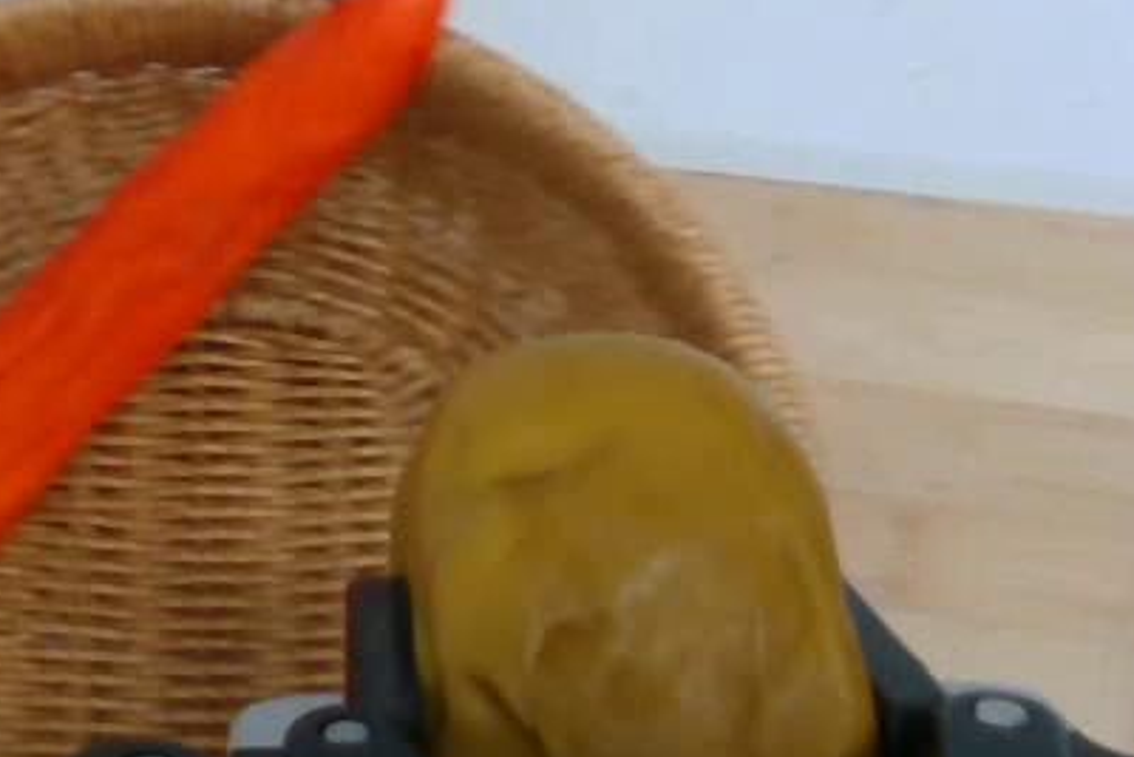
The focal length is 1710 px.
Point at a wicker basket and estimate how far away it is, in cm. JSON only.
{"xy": [231, 443], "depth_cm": 38.2}
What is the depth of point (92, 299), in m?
0.337
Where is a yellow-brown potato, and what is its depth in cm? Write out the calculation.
Position in the image: (639, 616)
Opposite edges: (424, 690), (843, 602)
Size in the image = sqrt((843 - 424)^2 + (690 - 602)^2) = 428 px
Actual size ≈ 4.0 cm
Depth = focal length * actual size / size in the image = 1710 * 4.0 / 428 = 16.0 cm
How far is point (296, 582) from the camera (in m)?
0.371
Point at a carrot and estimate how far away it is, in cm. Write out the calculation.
Position in the image: (134, 273)
Opposite edges: (102, 206), (214, 310)
Size in the image = sqrt((214 - 102)^2 + (310 - 206)^2) = 153 px
Actual size ≈ 3.0 cm
Depth = focal length * actual size / size in the image = 1710 * 3.0 / 153 = 33.5 cm
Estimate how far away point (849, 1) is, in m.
0.397
